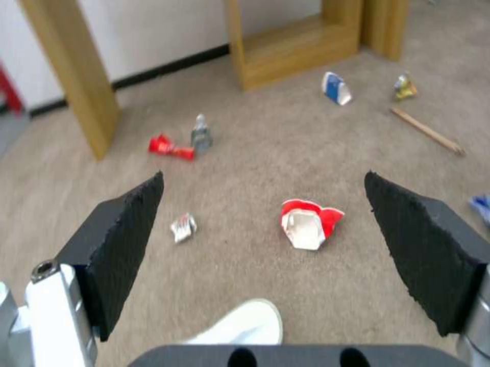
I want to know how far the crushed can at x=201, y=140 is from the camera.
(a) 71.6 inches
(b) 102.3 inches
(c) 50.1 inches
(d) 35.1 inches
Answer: d
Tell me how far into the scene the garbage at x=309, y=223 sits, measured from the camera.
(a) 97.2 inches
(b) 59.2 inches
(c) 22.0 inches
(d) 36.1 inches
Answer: c
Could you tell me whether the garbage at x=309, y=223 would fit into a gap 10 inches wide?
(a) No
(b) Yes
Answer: b
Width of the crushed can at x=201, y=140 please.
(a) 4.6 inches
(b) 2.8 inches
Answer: b
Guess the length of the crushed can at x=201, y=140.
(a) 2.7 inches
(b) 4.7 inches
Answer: b
